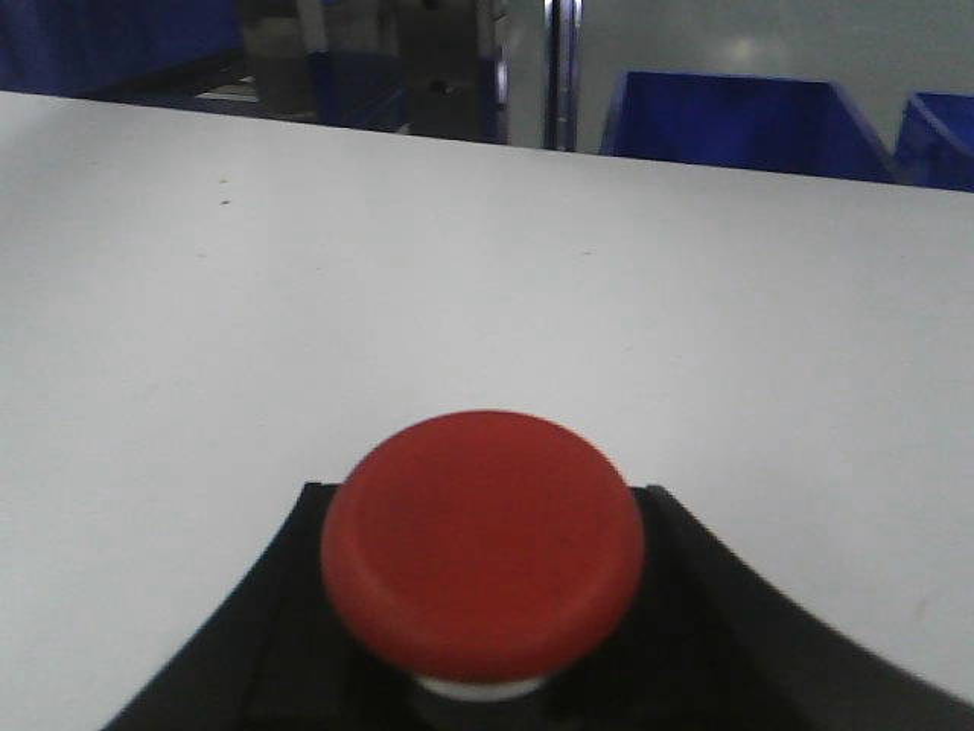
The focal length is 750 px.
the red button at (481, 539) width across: 3.9 cm
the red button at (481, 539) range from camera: 9.0 cm
